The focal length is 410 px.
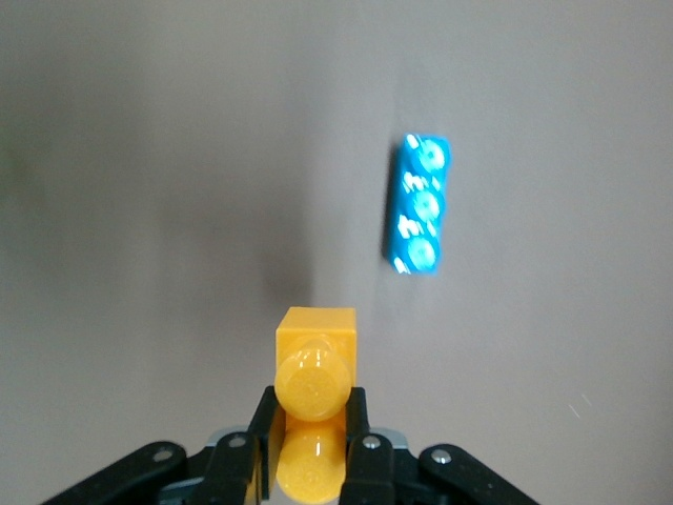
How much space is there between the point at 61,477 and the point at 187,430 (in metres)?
0.12

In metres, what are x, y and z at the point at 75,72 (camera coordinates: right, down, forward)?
(-0.201, -0.140, 0.306)

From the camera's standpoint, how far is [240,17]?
0.30m

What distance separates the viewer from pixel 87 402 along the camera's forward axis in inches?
13.51

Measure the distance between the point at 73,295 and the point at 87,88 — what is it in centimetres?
16.3

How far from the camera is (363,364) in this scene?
0.34 m

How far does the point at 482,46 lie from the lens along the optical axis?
306 mm

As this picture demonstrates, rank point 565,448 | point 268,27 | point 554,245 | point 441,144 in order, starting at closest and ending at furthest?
1. point 441,144
2. point 268,27
3. point 554,245
4. point 565,448

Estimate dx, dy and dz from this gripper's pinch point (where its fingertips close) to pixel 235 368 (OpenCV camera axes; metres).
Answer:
(-0.077, 0.031, 0.175)

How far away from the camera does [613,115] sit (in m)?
0.31

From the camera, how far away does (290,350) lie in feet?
0.49

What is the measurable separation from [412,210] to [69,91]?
27.4cm

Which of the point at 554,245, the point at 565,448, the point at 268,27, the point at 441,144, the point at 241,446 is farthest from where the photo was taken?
the point at 565,448

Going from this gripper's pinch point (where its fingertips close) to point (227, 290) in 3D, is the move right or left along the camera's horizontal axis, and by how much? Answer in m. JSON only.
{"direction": "left", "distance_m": 0.081}

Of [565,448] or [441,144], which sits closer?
[441,144]

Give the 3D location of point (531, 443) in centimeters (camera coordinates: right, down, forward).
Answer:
(16.7, 16.2, 35.1)

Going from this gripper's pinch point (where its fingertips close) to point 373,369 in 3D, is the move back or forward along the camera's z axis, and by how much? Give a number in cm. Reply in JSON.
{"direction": "forward", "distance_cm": 17.7}

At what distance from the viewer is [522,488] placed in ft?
1.17

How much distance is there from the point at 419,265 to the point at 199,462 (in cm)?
19.6

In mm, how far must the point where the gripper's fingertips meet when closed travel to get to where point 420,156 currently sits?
178

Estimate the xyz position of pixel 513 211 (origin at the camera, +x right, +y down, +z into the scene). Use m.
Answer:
(0.139, -0.036, 0.324)

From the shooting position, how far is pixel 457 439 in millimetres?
351

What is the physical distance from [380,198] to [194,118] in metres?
0.16

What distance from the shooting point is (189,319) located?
333 millimetres

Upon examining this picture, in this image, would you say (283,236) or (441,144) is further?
(283,236)

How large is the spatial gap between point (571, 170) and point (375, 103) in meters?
0.16
